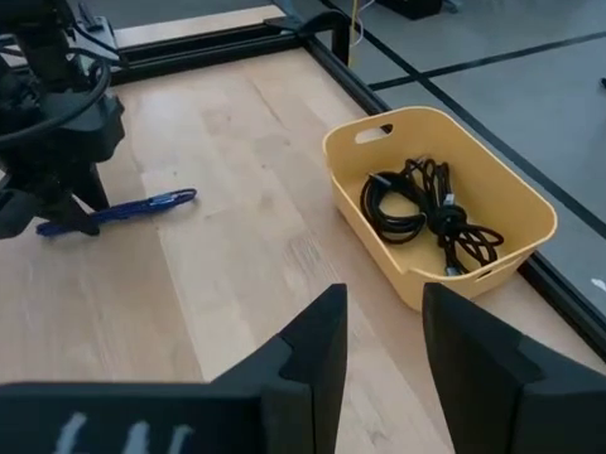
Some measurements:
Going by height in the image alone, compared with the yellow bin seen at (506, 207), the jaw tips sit lower.
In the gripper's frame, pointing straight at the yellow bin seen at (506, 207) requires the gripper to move down.
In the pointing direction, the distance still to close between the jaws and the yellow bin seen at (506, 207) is 26.5 cm.
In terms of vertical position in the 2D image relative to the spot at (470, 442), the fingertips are further up.
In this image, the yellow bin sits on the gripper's right.
